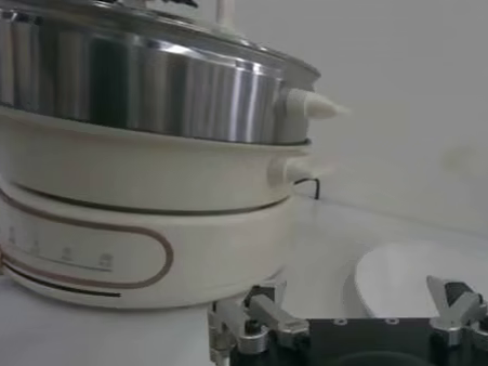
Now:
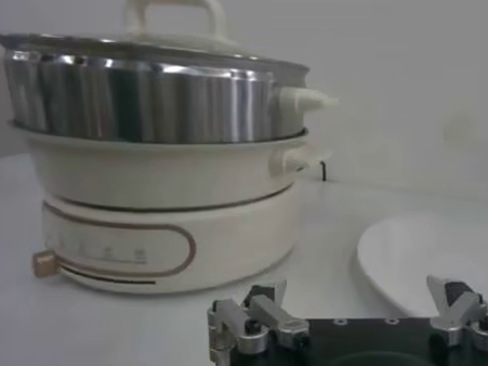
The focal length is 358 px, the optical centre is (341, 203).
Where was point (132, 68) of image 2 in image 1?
[124, 42]
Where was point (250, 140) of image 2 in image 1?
[249, 141]
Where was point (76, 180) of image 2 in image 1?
[40, 165]
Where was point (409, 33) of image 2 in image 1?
[417, 58]
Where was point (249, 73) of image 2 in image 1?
[256, 65]
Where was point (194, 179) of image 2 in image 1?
[181, 177]
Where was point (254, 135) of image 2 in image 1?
[254, 137]
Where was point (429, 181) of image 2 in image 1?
[425, 210]
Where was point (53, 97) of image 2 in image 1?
[25, 66]
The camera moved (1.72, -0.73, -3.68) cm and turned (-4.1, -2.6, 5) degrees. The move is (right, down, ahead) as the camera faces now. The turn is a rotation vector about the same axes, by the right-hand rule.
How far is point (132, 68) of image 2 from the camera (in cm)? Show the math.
In image 1: (124, 42)
Lens distortion: small
Without the rotation = (124, 42) rotated by (4.1, 2.6, -5) degrees = (125, 34)
Parallax in y = 34 - 68 = -34 px
Pixels from centre = 34 - 203 = -169 px
Depth = (focal length × move down - pixels from centre × move ahead) / parallax = (358 × (-0.73) - (-169) × (-3.68)) / (-34) = (-261.34 - 621.92) / (-34) = -883.26 / (-34) = 26.0 cm
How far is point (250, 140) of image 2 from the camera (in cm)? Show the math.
In image 1: (249, 141)
Lens distortion: small
Without the rotation = (249, 141) rotated by (4.1, 2.6, -5) degrees = (259, 123)
Parallax in y = 123 - 140 = -17 px
Pixels from centre = 123 - 203 = -80 px
Depth = (focal length × move down - pixels from centre × move ahead) / parallax = (358 × (-0.73) - (-80) × (-3.68)) / (-17) = (-261.34 - 294.4) / (-17) = -555.74 / (-17) = 32.7 cm
